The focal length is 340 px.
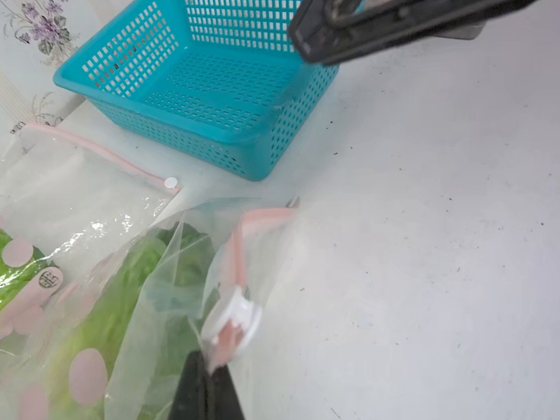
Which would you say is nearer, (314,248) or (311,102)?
(314,248)

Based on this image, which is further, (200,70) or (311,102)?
(200,70)

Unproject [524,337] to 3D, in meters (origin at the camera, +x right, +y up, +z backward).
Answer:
(0.159, -0.078, -0.278)

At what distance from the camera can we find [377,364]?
278 mm

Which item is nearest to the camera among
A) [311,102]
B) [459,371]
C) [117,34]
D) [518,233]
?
[459,371]

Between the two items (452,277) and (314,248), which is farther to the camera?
(314,248)

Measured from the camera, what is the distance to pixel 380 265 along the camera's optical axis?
0.316 metres

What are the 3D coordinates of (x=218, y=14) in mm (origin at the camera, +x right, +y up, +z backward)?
(-97, 288, -496)

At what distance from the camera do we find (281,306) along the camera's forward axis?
0.307m

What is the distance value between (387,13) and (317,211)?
0.251 m

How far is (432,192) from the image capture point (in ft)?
1.129

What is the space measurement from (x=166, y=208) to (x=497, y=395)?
0.309 m

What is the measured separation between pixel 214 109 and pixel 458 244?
0.316 m

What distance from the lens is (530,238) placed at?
0.313 meters

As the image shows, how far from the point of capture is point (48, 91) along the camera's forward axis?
51.4cm

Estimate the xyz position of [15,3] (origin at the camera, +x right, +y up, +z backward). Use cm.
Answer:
(-41.1, 30.3, -42.8)

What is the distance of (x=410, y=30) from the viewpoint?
104mm

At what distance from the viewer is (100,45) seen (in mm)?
437

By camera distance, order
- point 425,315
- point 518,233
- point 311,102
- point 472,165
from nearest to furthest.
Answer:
point 425,315, point 518,233, point 472,165, point 311,102

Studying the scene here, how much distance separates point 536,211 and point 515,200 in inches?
0.58

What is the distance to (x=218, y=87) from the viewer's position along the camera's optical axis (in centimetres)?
48.5

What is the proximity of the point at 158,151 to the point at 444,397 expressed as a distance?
0.372m

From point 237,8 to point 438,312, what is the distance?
1.421 ft
